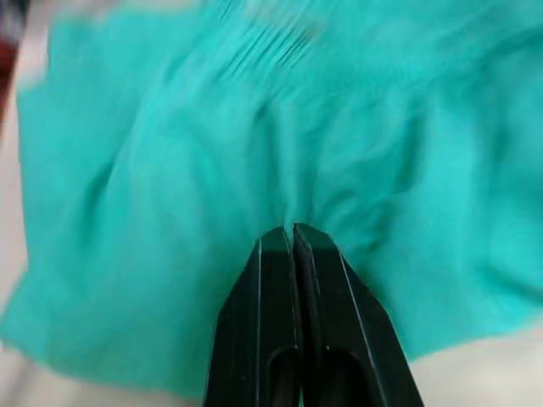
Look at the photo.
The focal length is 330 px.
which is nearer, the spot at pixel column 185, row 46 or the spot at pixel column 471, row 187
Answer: The spot at pixel column 471, row 187
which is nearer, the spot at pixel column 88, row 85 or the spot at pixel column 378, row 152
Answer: The spot at pixel column 378, row 152
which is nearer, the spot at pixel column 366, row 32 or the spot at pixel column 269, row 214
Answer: The spot at pixel column 269, row 214
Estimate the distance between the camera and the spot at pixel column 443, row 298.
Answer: 3.3in
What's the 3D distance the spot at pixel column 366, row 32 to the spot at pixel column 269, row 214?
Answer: 3.2in
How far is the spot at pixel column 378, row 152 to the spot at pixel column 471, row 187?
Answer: 1.1in
